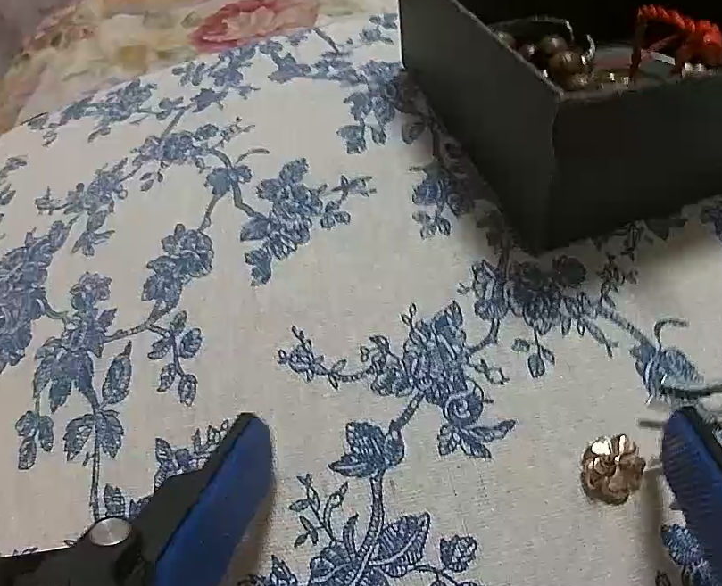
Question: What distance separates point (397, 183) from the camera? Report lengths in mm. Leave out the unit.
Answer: 188

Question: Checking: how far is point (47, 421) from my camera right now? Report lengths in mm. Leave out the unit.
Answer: 147

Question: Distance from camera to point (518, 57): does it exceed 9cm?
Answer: yes

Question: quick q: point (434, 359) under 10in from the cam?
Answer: yes

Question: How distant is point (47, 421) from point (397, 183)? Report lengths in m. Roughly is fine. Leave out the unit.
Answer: 0.14

